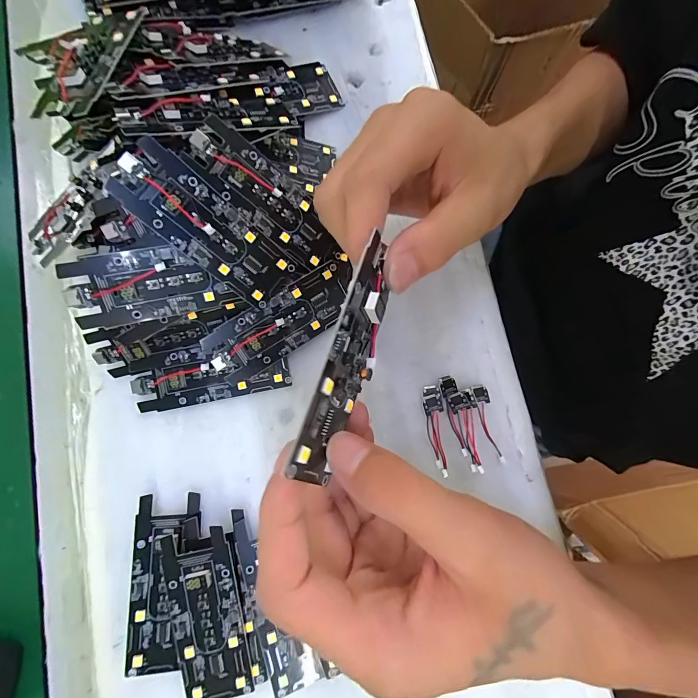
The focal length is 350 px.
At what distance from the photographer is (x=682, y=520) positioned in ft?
1.63

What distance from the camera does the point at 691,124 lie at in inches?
8.13

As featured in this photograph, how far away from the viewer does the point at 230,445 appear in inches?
8.96

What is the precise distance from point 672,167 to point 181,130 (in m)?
0.31

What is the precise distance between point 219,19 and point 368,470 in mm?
353

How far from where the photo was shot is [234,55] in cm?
24.2

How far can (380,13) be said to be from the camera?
28.5 cm

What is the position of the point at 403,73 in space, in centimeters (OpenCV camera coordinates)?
(4.3, -21.9, 27.4)

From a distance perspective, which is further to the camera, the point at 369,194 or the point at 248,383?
the point at 248,383

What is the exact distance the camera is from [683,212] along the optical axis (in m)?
0.23

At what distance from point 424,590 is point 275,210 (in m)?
0.20

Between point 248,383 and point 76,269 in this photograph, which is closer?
point 76,269

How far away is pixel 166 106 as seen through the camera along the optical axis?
7.69 inches

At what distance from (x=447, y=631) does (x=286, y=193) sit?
22.3 cm

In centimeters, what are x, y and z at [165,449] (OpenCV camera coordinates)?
(-11.8, 6.4, 22.2)

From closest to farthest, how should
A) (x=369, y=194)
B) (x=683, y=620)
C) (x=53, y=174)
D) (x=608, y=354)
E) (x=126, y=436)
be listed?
(x=369, y=194) < (x=683, y=620) < (x=126, y=436) < (x=53, y=174) < (x=608, y=354)

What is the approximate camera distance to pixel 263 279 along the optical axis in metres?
0.21

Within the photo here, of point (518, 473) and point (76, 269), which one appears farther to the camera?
point (518, 473)

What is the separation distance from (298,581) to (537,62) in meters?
0.55

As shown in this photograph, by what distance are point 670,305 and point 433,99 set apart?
0.23 m

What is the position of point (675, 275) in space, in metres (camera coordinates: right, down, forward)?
(0.230, -0.052, 0.244)

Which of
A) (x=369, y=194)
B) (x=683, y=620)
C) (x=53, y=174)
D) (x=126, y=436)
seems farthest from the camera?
(x=53, y=174)

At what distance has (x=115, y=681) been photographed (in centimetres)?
20.3
